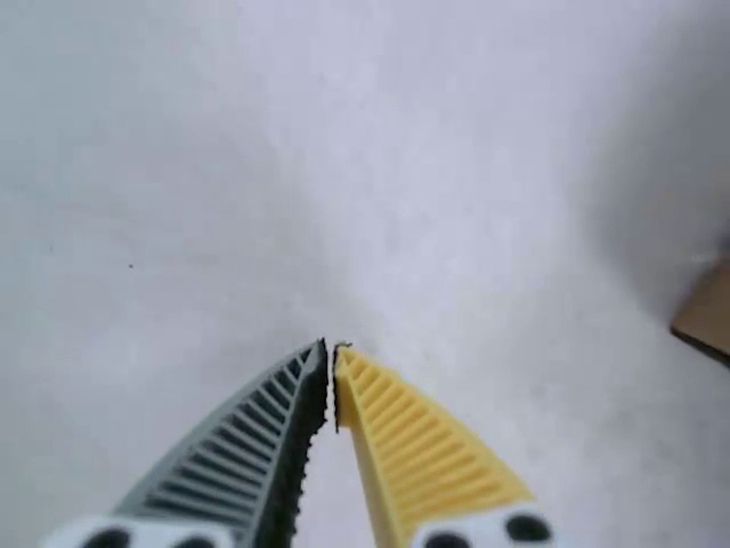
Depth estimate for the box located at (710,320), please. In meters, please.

0.128

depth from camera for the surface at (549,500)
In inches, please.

5.5

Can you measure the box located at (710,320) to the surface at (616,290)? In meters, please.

0.024

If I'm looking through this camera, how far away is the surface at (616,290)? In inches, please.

5.1

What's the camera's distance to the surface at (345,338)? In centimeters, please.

13.2

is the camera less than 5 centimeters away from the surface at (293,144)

No

